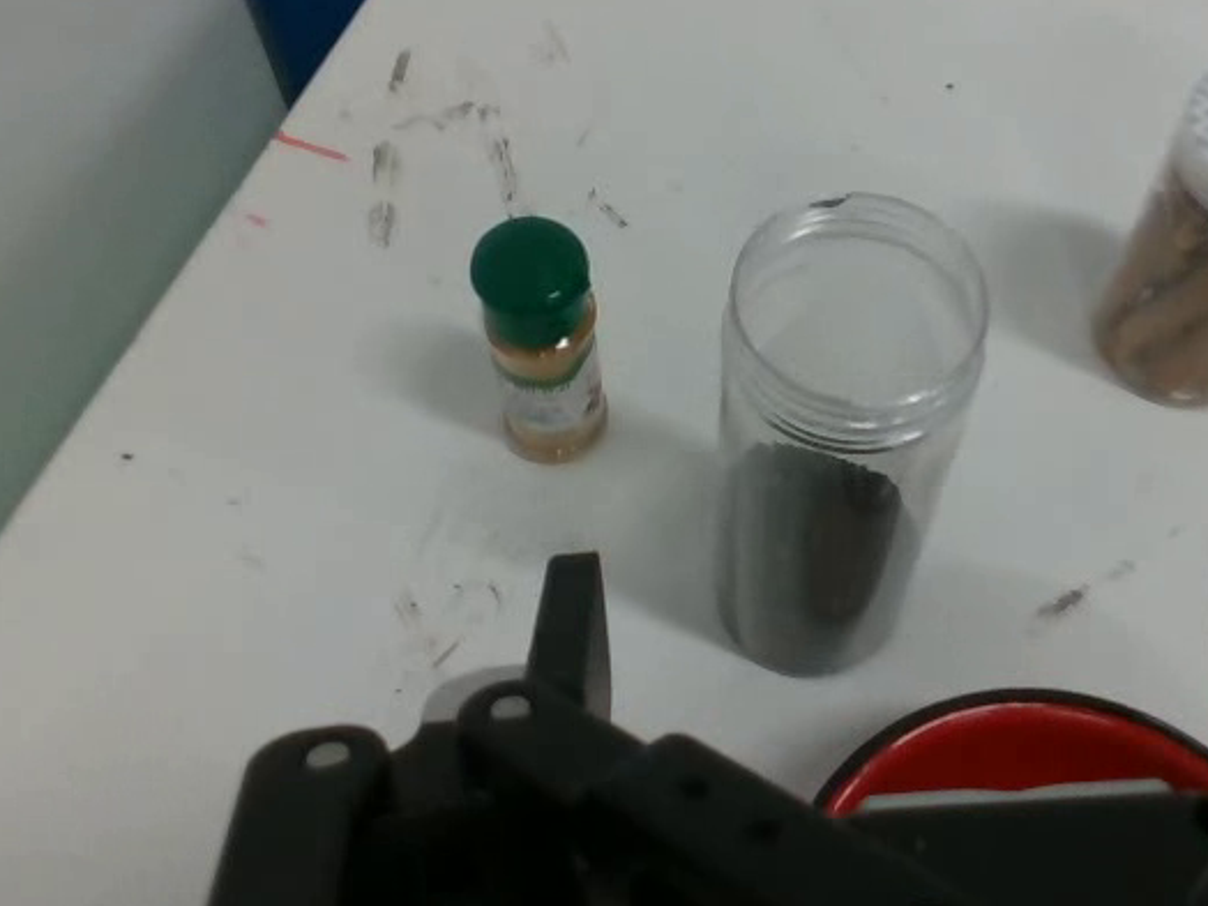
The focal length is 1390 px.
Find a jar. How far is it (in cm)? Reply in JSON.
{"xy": [856, 310], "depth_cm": 33.6}
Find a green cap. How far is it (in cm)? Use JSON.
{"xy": [529, 263], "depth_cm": 42.5}
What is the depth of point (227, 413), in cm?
51.5
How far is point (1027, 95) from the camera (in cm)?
59.2
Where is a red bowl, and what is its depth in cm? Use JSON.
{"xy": [1010, 736], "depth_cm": 40.0}
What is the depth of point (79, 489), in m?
0.499
